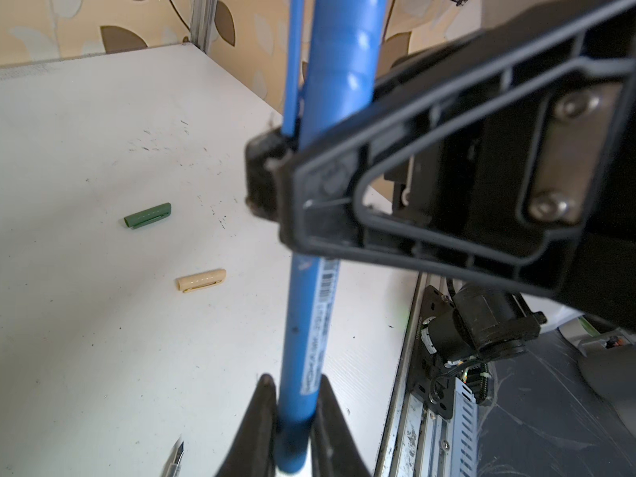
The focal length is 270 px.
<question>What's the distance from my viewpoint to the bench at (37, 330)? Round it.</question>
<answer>I'd estimate 22 cm.</answer>
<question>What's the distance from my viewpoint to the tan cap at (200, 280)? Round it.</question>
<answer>I'd estimate 31 cm.</answer>
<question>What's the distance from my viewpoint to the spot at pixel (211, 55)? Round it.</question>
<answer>I'd estimate 69 cm.</answer>
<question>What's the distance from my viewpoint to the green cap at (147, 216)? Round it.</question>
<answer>I'd estimate 32 cm.</answer>
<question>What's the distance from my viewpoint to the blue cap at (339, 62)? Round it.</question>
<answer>I'd estimate 5 cm.</answer>
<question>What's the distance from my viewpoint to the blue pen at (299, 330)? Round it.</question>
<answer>I'd estimate 6 cm.</answer>
